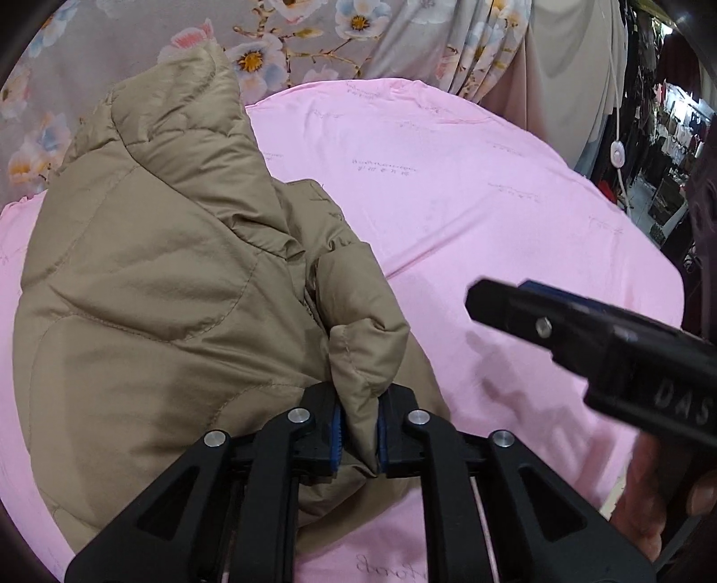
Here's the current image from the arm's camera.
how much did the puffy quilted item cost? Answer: there's no way to tell its price from the photo.
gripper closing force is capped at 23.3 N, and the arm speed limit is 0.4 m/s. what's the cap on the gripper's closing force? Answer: 23.3 N
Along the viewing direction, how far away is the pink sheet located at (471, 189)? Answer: 370 millimetres
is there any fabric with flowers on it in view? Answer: yes, there's a floral fabric hanging at the back.
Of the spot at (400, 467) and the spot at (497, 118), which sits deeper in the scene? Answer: The spot at (497, 118)
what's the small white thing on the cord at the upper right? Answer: it looks like an inline switch on a hanging cord.
